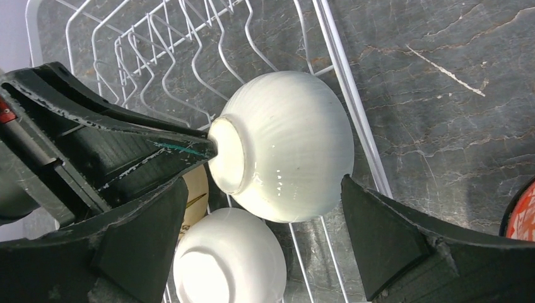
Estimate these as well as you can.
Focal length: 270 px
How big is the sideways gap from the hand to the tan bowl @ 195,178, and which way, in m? left: 0.069 metres
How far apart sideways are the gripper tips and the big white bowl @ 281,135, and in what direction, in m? right: 0.011 metres
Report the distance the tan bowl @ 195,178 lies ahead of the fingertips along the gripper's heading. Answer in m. roughly 0.072 metres
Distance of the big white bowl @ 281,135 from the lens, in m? roughly 0.165 metres
